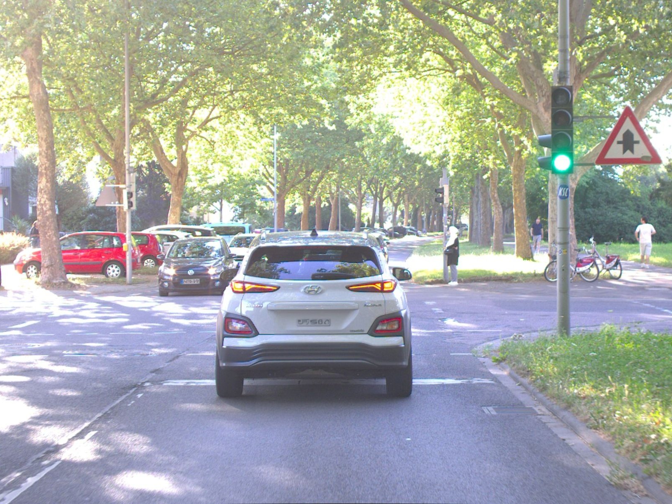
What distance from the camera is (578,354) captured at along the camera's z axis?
15036 mm

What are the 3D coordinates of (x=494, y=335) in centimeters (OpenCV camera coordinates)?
(237, 124, 2150)

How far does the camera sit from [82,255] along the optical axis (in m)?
45.3

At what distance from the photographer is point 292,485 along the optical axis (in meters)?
8.81

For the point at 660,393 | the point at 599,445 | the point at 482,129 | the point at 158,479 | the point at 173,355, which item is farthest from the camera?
the point at 482,129

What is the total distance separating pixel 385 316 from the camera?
491 inches

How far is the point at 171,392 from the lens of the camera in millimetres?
13915

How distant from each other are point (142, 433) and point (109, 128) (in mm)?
44957

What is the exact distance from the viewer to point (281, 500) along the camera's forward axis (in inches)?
325

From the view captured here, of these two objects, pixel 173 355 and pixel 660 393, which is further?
pixel 173 355

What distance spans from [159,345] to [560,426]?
9.17 m

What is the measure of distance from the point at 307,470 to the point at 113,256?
1446 inches

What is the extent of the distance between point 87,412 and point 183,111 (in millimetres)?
44748

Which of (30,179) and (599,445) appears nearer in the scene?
(599,445)

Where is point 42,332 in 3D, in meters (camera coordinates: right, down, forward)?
(-4.67, 1.27, 22.89)

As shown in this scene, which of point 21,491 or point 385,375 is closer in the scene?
point 21,491

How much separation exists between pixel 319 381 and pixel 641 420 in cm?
372

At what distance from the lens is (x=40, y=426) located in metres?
11.5

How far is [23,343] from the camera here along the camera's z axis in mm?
20636

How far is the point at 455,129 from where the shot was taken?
61403 mm

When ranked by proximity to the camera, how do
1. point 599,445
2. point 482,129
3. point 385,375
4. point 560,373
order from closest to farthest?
point 599,445, point 385,375, point 560,373, point 482,129

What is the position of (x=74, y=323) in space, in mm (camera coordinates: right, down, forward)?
(-4561, 1232, 25071)

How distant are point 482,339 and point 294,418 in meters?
8.97
